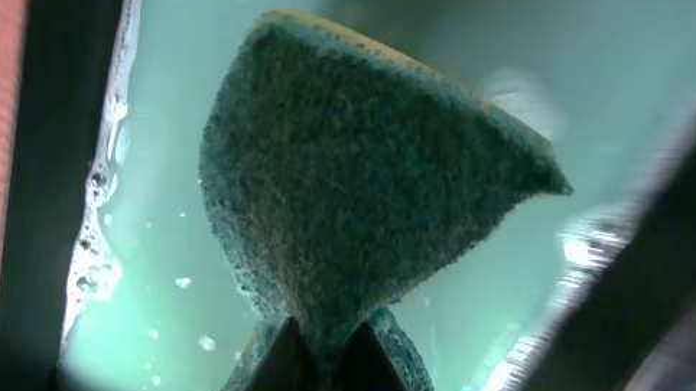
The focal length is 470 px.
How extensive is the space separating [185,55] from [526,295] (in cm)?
13.9

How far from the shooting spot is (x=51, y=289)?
17.7cm

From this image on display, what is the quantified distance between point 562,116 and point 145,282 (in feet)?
0.515

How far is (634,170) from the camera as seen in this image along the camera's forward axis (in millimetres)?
148

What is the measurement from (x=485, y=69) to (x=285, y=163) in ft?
0.270

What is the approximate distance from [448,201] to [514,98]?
74mm

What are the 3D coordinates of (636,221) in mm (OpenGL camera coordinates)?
(92, -8, -154)

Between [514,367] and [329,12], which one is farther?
[514,367]

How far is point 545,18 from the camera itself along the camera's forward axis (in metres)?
0.133

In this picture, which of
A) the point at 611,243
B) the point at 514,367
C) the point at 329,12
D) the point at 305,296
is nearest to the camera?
the point at 305,296

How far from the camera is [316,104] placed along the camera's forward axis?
81 millimetres

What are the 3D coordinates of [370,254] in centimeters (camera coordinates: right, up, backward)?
(0.4, -1.1, -8.5)

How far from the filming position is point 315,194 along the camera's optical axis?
84 millimetres

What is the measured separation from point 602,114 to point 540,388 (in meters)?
0.104

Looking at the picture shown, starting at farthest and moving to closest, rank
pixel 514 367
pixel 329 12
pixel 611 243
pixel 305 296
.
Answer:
pixel 514 367, pixel 611 243, pixel 329 12, pixel 305 296

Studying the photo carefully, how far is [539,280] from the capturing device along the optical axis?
0.165 m

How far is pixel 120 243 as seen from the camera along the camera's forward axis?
0.171 metres

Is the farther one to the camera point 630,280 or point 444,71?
point 630,280

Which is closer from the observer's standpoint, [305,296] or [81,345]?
[305,296]

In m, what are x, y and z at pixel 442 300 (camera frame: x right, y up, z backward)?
(0.033, -0.037, -0.170)

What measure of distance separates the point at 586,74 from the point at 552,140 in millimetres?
21

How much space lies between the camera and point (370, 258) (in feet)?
0.280

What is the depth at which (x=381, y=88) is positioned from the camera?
0.262 feet
